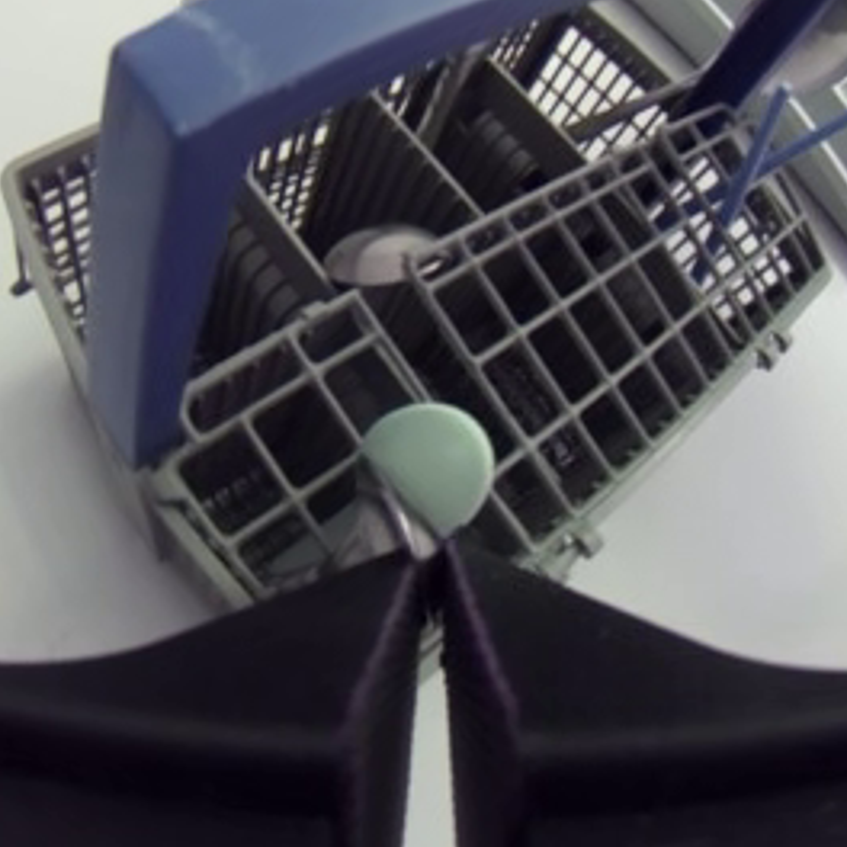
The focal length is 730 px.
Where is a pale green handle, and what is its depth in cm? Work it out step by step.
Pixel: (434, 457)
Opposite edges: (399, 495), (474, 421)
Apparent span = √((474 − 399)² + (495 − 421)²) = 105 px
Physical span ≈ 1.7 cm
Distance from the camera = focal length × physical span ÷ apparent span = 730 × 1.7 ÷ 105 = 11.8 cm
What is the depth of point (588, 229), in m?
0.191
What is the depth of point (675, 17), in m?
0.458
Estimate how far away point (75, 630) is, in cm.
21.5
